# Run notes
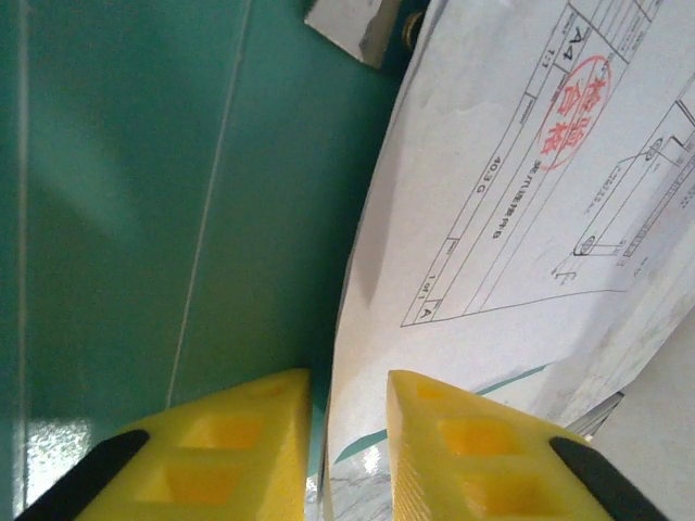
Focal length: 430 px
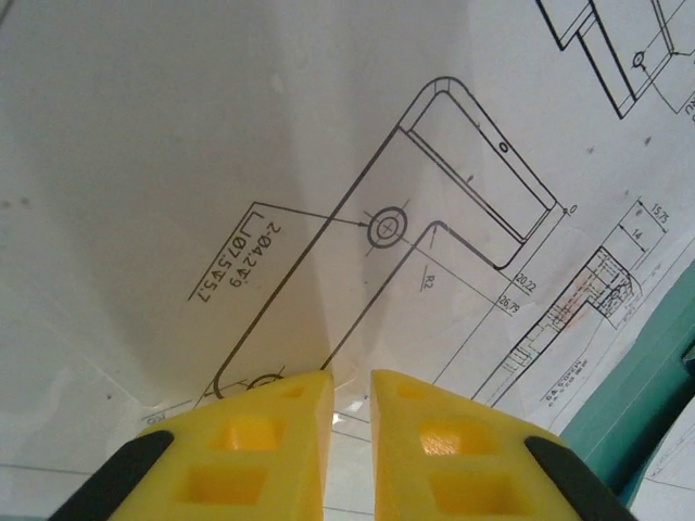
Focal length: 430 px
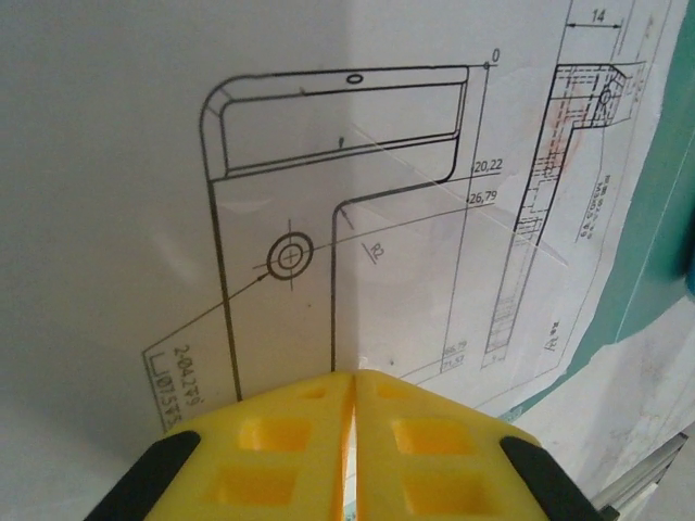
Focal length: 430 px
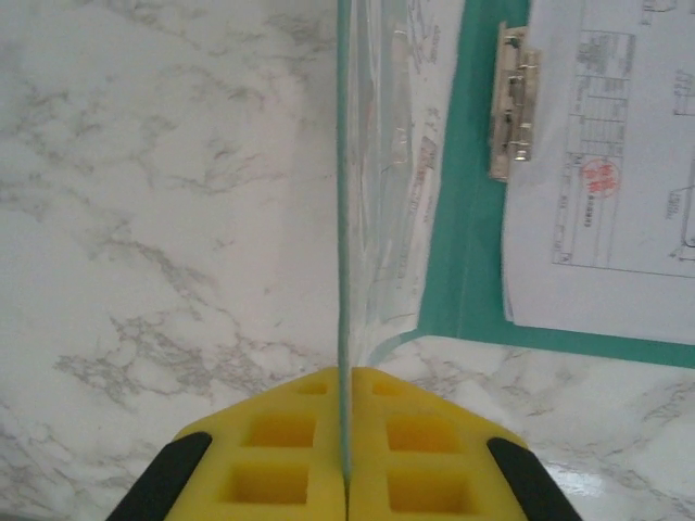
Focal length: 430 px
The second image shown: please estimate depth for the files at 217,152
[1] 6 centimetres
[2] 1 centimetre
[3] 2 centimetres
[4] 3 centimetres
[1]

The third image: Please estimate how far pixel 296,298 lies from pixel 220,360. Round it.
2 centimetres.

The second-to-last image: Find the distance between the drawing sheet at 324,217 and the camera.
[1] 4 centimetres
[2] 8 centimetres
[2]

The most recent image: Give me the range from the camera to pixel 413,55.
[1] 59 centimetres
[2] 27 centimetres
[2]

